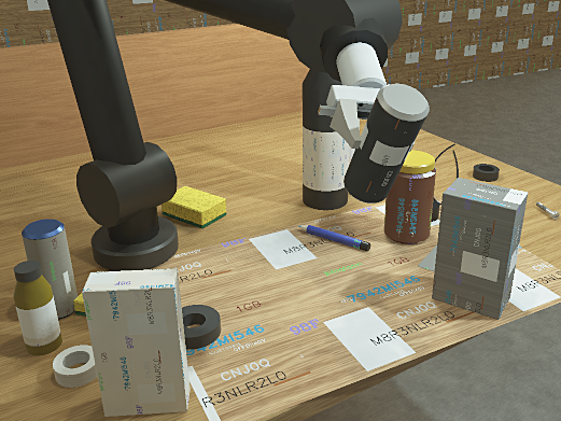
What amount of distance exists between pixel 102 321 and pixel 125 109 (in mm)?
379

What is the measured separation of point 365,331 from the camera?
812 millimetres

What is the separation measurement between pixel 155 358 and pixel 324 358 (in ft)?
0.725

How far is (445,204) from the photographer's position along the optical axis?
2.629ft

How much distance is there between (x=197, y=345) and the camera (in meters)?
0.786

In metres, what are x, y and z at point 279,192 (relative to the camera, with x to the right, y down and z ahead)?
(-0.002, -0.037, 1.211)

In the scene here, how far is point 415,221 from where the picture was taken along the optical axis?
0.988m

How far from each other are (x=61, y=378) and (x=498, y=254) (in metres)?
0.565

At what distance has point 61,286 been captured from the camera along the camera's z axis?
830 millimetres

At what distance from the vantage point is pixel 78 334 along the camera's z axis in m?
0.821

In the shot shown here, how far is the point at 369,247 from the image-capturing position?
0.997 m

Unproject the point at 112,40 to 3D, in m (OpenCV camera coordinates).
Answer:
(-0.244, -0.247, 0.875)

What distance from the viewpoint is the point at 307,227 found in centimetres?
104.8

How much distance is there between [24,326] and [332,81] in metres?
0.609

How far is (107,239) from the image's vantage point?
97.9 centimetres

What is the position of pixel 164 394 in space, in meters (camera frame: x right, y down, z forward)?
(-0.128, 0.203, 0.679)
